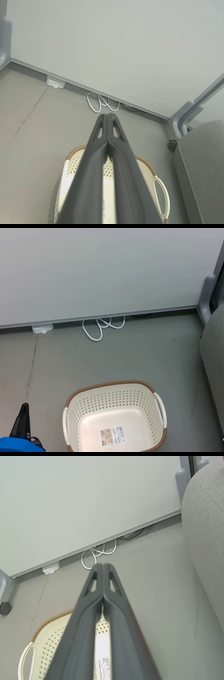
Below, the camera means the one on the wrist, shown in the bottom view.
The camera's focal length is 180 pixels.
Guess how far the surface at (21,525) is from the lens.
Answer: 73.3 cm
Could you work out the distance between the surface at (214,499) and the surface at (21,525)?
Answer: 70.6 cm
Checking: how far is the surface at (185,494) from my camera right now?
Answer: 43.4 cm
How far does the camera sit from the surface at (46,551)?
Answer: 83.9 cm
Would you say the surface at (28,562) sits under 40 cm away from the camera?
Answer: no
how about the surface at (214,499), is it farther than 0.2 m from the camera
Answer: yes
